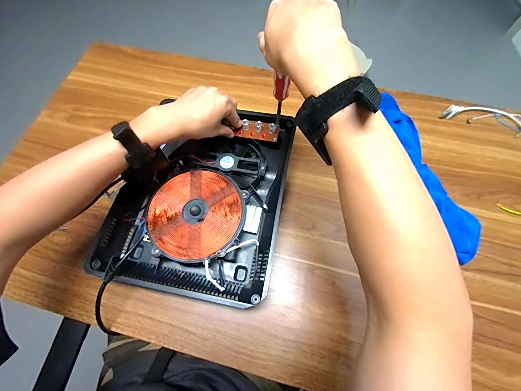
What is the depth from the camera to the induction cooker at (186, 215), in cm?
42.9
